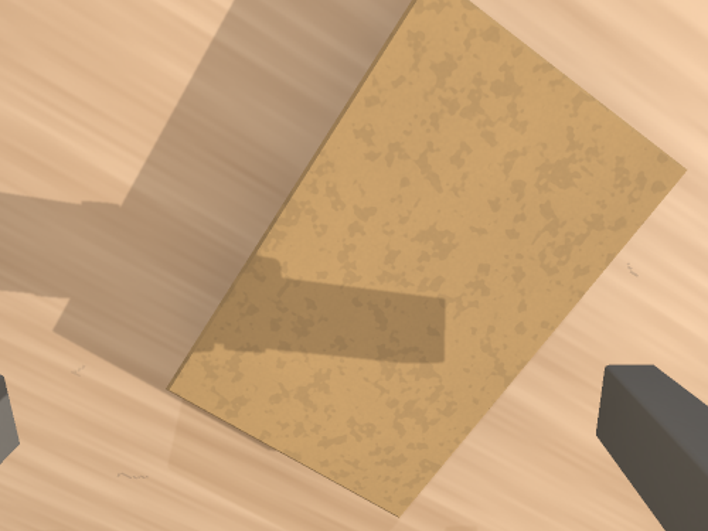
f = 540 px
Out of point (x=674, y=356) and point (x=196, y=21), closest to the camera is point (x=196, y=21).
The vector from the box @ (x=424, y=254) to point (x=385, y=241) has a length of 0.8 cm.
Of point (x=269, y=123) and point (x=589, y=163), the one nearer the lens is point (x=589, y=163).
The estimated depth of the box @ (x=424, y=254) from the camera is 11.1 cm.
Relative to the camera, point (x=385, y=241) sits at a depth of 11.0 cm.
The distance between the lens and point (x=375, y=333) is 11.6 cm.
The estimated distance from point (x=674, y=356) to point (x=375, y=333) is 8.7 cm.
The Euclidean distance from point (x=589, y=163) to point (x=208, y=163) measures 8.4 cm.
